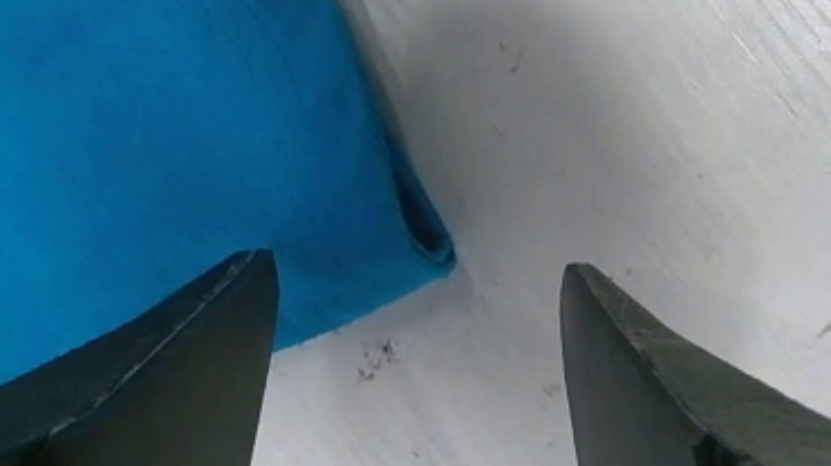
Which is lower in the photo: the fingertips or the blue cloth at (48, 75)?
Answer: The fingertips.
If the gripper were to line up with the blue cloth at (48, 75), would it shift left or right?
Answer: Left.
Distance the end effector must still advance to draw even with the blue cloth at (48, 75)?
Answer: Approximately 0.043 meters.
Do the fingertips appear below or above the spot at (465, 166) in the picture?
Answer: Below.
